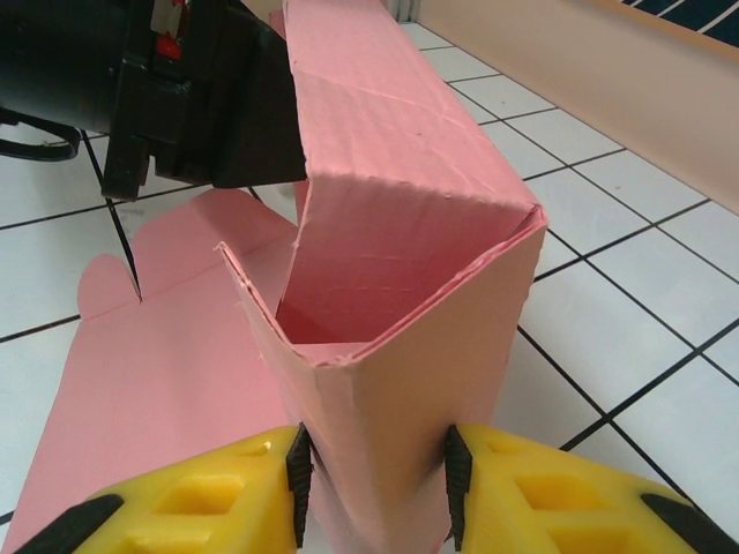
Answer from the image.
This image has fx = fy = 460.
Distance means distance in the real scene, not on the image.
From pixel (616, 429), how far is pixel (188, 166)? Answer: ~25.5 cm
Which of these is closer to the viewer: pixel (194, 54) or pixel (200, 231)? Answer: Pixel (194, 54)
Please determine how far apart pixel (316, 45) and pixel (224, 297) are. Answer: ~19.1 cm
